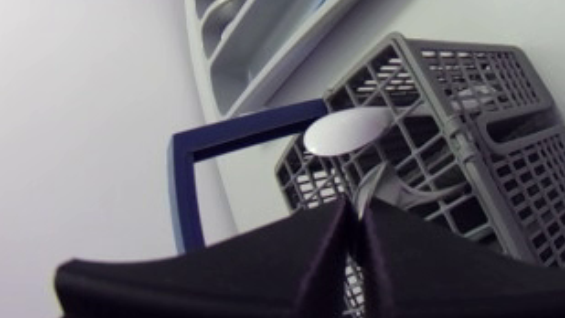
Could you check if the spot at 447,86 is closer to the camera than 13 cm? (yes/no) no
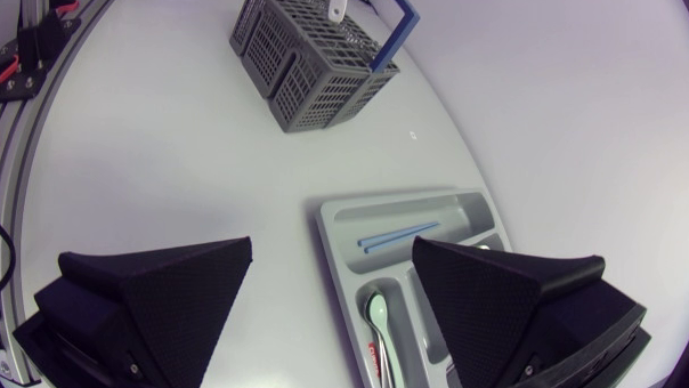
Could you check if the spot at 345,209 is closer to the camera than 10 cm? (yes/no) no
